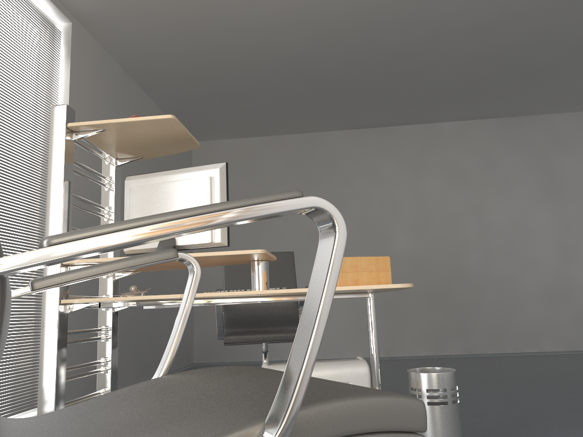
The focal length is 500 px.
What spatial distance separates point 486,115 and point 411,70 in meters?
1.87

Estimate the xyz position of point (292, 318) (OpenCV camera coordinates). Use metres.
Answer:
(0.01, 0.65, 3.26)

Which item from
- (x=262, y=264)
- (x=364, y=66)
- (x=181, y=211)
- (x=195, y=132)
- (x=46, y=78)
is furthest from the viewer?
(x=195, y=132)

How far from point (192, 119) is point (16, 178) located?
3112 mm

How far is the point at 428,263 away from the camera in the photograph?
20.8 ft

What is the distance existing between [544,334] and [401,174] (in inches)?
102

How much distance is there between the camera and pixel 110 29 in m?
4.16

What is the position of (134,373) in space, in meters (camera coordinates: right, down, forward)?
(-1.46, 1.44, 4.67)

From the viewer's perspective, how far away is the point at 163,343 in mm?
5459

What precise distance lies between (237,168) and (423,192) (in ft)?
8.12

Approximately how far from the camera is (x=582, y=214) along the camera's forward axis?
246 inches

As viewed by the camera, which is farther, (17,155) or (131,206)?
(17,155)

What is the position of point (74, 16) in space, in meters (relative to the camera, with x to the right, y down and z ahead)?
(-1.71, -1.59, 3.96)

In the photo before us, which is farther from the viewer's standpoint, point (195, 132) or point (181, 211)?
point (195, 132)

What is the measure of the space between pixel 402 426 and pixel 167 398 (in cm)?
34

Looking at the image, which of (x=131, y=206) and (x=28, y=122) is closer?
(x=131, y=206)

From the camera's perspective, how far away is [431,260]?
6.35 meters

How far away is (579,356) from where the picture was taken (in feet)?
18.5

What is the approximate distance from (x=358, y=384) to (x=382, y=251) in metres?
4.50

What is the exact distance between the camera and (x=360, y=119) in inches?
252

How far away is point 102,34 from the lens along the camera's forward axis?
4.24m

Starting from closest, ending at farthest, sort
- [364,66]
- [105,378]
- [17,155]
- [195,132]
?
[105,378], [17,155], [364,66], [195,132]

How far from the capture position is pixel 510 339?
6.09m
